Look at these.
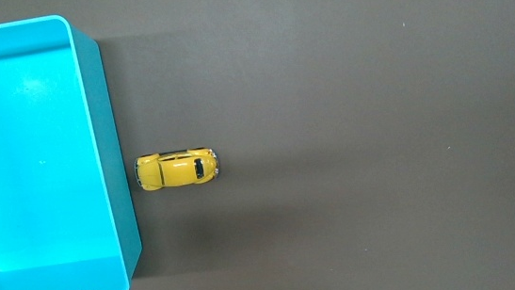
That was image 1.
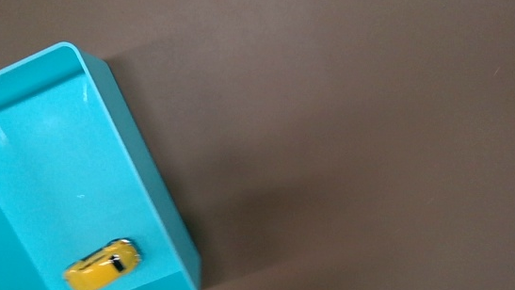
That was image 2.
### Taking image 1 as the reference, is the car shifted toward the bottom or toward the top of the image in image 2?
toward the bottom

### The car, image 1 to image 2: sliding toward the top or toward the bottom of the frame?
toward the bottom

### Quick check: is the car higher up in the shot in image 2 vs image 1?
no

